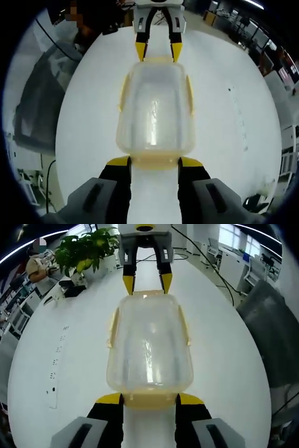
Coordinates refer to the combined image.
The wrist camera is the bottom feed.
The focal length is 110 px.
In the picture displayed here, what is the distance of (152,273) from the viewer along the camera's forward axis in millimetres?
454

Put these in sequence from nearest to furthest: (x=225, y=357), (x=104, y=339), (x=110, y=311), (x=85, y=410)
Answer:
(x=85, y=410), (x=225, y=357), (x=104, y=339), (x=110, y=311)

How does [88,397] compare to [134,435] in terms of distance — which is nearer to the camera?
[134,435]

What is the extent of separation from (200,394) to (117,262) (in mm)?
849

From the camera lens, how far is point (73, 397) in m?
0.17

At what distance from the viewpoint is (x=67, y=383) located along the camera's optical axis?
0.19 metres

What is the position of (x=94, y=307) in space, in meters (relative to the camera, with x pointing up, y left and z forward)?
(0.103, 0.191, 0.341)

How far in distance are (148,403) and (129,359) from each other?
99 millimetres

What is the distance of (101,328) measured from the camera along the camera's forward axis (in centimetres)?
27.8

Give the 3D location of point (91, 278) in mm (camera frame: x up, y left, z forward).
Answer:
(318, 315, 480)

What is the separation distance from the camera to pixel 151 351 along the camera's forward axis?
0.651 ft

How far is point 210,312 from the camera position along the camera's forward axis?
28.6 centimetres

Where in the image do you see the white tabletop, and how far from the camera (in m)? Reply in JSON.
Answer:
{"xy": [63, 370], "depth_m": 0.212}

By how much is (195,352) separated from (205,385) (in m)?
0.07

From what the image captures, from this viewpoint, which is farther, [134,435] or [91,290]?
[91,290]

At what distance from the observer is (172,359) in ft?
0.63

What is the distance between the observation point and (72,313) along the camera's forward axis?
34.4cm

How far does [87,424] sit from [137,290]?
39.3 cm
